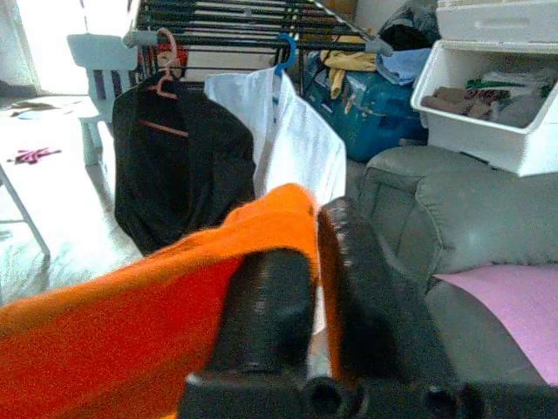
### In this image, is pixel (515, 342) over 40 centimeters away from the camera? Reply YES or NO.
YES.

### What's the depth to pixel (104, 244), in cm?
The camera is 127.3 centimeters from pixel (104, 244).

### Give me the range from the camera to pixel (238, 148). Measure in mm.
Pixel (238, 148) sits about 667 millimeters away.

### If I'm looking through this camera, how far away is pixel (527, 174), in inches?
The camera is 34.3 inches from pixel (527, 174).

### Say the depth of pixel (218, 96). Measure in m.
The camera is 0.819 meters from pixel (218, 96).

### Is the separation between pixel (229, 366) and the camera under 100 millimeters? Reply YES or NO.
YES.

